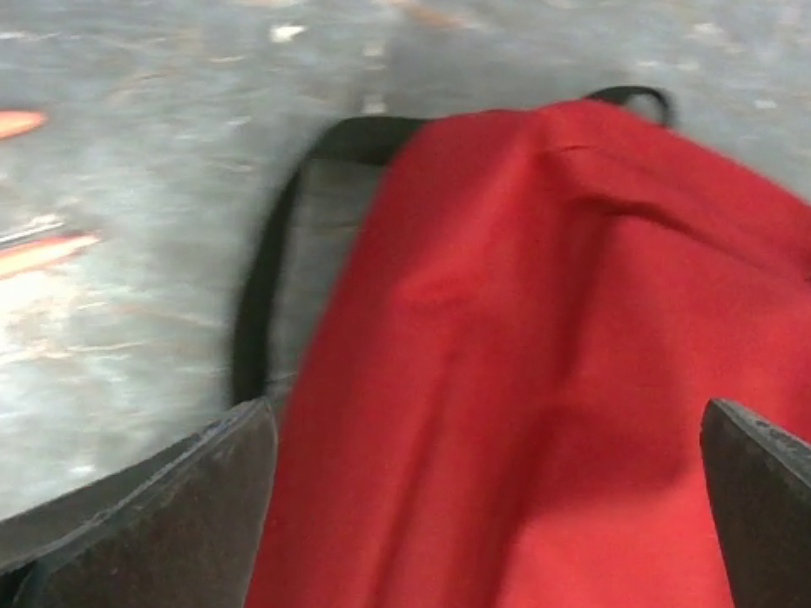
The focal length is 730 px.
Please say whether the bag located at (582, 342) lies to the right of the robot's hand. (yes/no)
yes
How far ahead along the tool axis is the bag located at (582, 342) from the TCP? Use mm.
Close to 85 millimeters.
